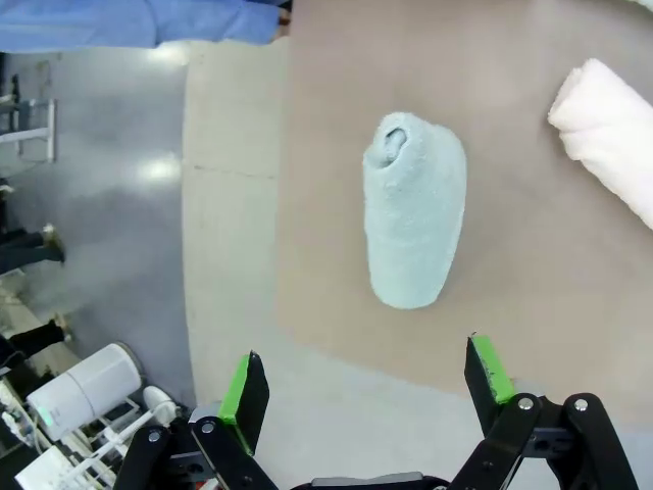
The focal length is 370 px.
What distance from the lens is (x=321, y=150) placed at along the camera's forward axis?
0.396 m

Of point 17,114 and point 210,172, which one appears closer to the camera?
point 210,172

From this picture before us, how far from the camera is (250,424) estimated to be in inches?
4.35

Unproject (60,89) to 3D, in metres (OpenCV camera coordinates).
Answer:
(-1.912, -1.159, 2.003)

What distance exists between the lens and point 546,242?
0.322 m

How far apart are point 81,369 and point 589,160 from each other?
2.729m

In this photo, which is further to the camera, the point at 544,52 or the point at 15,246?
the point at 15,246

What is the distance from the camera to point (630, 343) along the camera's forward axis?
30.1 cm

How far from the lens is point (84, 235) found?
88.67 inches

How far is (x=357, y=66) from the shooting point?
35.1cm

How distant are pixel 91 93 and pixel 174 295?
1.396 metres

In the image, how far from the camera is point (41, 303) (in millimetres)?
3066

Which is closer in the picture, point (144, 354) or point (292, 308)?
point (292, 308)

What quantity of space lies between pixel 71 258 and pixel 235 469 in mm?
3069

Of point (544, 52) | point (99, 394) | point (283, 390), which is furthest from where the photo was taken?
point (99, 394)

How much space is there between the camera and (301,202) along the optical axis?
16.68 inches

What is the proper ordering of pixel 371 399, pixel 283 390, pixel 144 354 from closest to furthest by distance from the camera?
1. pixel 371 399
2. pixel 283 390
3. pixel 144 354

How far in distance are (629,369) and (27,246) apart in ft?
11.001

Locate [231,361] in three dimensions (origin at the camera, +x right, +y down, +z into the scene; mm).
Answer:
(-508, 604, 1890)

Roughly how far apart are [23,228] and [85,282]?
4.243 feet

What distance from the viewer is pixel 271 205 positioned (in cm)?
146.9

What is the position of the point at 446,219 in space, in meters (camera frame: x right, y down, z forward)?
(0.094, -0.023, 0.277)

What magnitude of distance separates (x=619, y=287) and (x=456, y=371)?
212 mm
